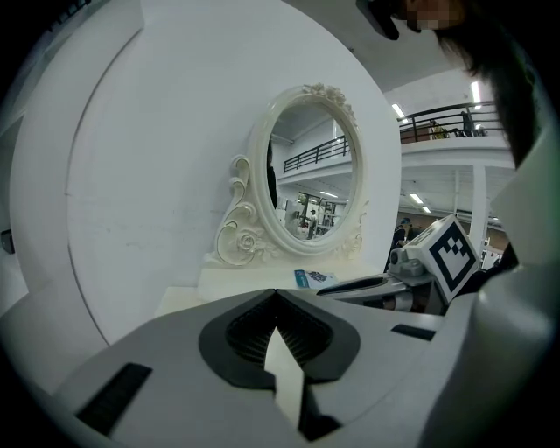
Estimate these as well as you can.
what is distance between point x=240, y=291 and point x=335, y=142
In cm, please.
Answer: 66.6 centimetres.
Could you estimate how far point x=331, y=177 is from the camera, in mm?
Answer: 532 millimetres.
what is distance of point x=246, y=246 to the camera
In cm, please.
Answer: 36.4 centimetres.
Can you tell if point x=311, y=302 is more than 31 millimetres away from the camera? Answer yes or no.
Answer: Yes.
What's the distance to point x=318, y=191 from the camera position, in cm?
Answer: 51.5 centimetres.
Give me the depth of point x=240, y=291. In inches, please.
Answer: 11.3 inches.
